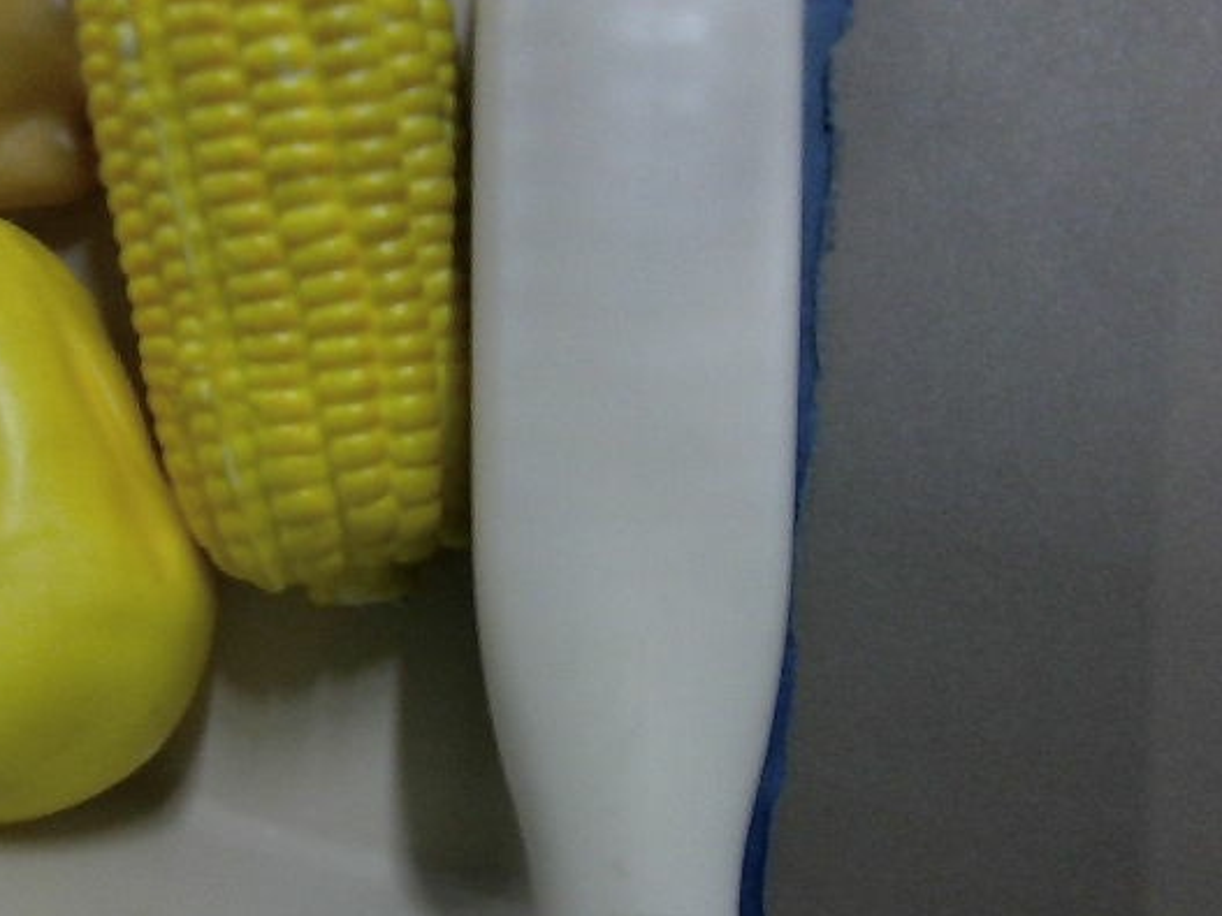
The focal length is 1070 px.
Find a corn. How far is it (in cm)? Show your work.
Position in the image: (274, 133)
Edges: (130, 301), (457, 291)
Apparent size = sqrt((457 - 130)**2 + (301 - 291)**2) = 327 px
Actual size ~ 4.5 cm
Depth = focal length * actual size / apparent size = 1070 * 4.5 / 327 = 14.7 cm
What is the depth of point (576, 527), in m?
0.12
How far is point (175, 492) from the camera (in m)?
0.16
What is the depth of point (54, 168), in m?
0.17
